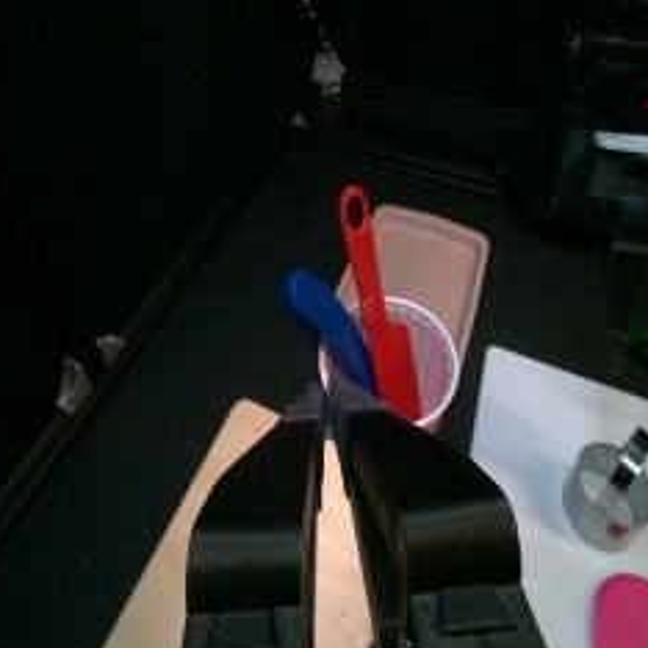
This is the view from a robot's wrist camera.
Let me know whether the spot at 596,300 is farther from the camera than 1 metre. Answer in JSON.
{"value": false}
Of the two, the blue toy knife and the spot at 239,613, which one is farther back? Answer in JSON.
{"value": "blue toy knife"}
Let me know the depth of the red toy knife. I need it in m. Answer in JSON.
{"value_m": 0.315}
Is the flat pink tray more than 1 metre from where the picture was taken? Answer in JSON.
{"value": false}
If you measured from the camera, would the spot at 195,203 or the spot at 34,375 be closer? Answer in JSON.
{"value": "spot at 34,375"}
